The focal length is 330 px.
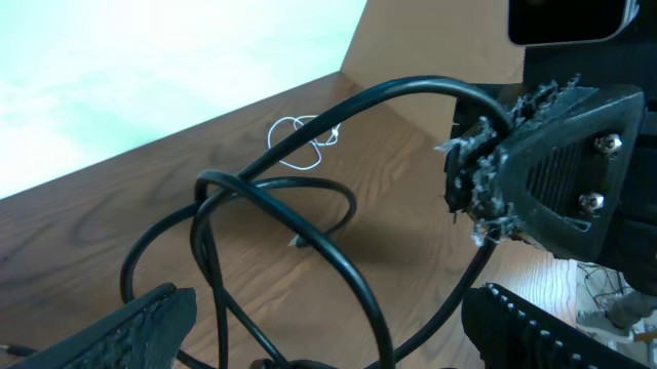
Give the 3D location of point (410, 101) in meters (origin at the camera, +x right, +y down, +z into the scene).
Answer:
(0.222, -0.233, 0.936)

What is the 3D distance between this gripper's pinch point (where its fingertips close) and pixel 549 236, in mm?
76

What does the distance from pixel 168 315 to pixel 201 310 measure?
0.38 meters

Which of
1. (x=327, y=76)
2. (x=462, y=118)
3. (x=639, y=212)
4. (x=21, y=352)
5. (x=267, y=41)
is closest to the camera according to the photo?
(x=639, y=212)

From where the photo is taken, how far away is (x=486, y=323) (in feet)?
0.28

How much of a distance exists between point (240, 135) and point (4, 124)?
349mm

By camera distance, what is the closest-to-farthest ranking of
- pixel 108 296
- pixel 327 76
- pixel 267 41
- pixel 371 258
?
1. pixel 108 296
2. pixel 371 258
3. pixel 267 41
4. pixel 327 76

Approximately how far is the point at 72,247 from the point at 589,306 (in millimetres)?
2348

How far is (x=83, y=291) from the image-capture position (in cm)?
38.8

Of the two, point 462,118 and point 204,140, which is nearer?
point 462,118

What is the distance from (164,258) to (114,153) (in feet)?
0.68

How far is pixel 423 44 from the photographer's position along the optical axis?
84.8 cm

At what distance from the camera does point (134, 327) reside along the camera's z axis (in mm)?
69

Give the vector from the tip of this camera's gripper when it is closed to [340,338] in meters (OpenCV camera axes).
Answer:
(0.014, 0.180, 0.364)

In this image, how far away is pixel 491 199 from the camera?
86mm

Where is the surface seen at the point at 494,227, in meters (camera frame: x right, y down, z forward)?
(0.046, 0.012, 0.094)

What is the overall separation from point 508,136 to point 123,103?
532 mm

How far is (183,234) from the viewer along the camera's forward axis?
18.93 inches

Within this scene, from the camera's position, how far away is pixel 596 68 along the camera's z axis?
14.3 centimetres

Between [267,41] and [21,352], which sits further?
[267,41]

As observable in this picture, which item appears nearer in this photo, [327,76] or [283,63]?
[283,63]

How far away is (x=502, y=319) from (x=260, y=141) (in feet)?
2.07

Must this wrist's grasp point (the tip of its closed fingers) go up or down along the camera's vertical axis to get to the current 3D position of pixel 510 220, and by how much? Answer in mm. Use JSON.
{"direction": "up", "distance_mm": 23}

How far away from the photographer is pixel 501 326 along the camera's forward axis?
3.14 inches

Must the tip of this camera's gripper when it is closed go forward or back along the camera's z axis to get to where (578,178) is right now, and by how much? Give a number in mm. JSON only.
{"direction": "forward", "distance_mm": 26}

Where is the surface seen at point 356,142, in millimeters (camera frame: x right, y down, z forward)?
(61, -99, 793)

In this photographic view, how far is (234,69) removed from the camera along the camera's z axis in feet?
2.06
